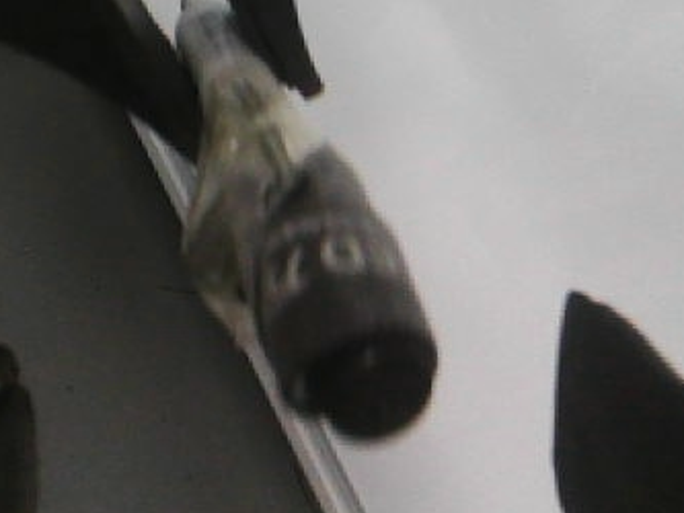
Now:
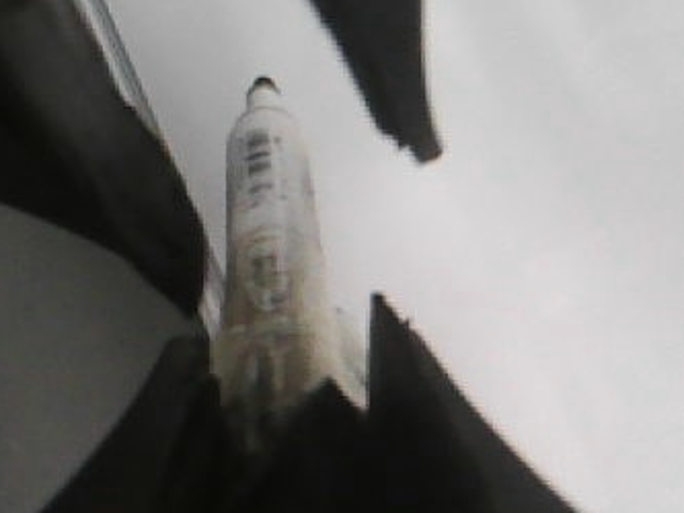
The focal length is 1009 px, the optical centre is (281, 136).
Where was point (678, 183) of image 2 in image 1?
[673, 151]
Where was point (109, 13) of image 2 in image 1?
hidden
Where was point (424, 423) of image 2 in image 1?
on the gripper
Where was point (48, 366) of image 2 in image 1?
[92, 443]
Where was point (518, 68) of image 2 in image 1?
[514, 64]
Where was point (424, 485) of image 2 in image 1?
on the gripper
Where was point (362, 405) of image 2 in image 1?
on the gripper
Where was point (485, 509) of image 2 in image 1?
on the gripper
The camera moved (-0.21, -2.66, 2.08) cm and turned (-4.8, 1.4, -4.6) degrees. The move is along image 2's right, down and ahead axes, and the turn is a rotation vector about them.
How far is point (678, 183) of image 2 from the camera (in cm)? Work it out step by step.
In image 1: (673, 151)
Lens distortion: small
Corrected for the turn = (673, 151) rotated by (4.8, -1.4, 4.6) degrees = (646, 97)
Shift in y = 97 − 183 = -86 px
Pixels from centre = 97 − 136 = -39 px
Depth = (focal length × move down − pixels from centre × move ahead) ÷ shift = (1009 × (-2.66) − (-39) × 2.08) ÷ (-86) = (-2683.94 − (-81.12)) ÷ (-86) = -2602.82 ÷ (-86) = 30.3 cm
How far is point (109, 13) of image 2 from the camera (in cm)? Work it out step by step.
In image 1: hidden, so can't triangulate
Depth by eye ≈ 46.1 cm
